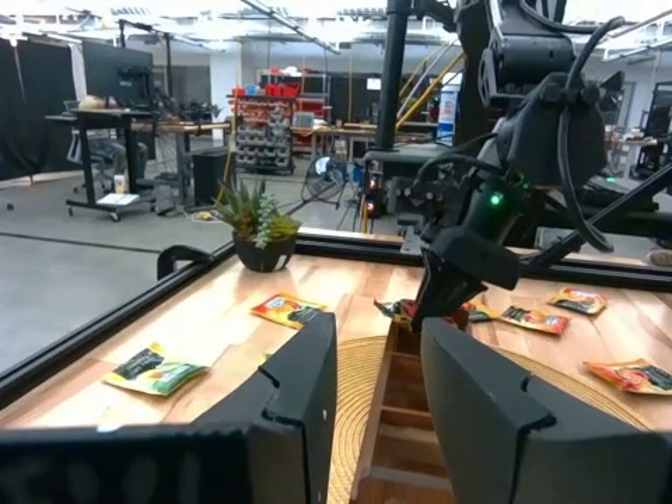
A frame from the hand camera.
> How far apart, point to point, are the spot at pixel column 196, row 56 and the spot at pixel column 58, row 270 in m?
2.80 meters
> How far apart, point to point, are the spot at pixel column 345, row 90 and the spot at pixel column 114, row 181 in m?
2.20 meters
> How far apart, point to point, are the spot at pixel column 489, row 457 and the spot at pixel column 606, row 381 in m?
0.52 meters
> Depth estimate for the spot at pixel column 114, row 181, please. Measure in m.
3.98 meters
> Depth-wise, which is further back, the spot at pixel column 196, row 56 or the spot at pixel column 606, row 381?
The spot at pixel column 196, row 56
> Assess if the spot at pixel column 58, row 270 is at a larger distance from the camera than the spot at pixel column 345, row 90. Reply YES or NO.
NO
